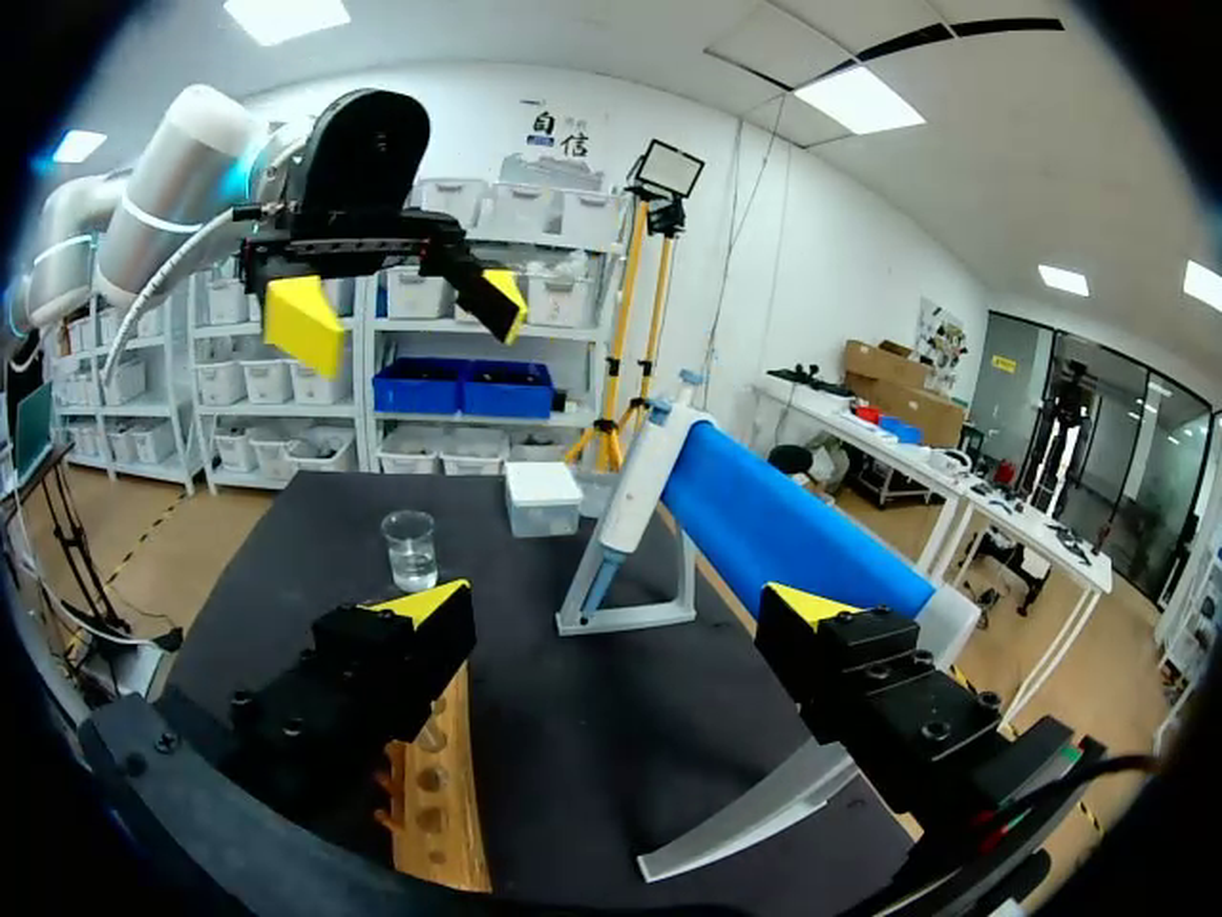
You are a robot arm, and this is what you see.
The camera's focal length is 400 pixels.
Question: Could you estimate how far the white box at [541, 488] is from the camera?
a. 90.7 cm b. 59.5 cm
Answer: b

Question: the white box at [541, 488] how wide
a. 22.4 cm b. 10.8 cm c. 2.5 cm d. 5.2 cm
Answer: b

